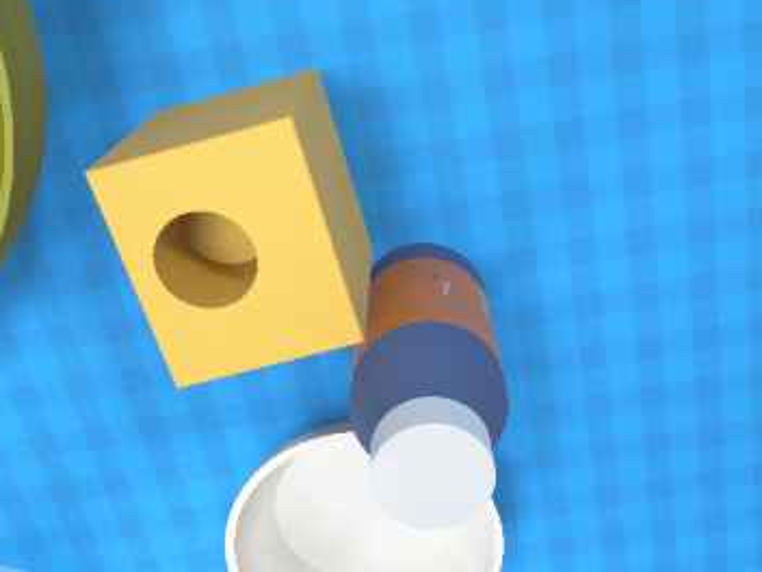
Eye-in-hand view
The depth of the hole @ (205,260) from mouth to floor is 0.033 meters.
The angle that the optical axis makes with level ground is 68 deg.
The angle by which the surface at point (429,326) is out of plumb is 1 deg.
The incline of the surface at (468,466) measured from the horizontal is 0 deg.
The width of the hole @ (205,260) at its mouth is 0.026 meters.
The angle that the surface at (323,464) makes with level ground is 0 deg.
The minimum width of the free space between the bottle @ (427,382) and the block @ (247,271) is 0.004 meters.
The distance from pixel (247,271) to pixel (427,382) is 0.063 meters.
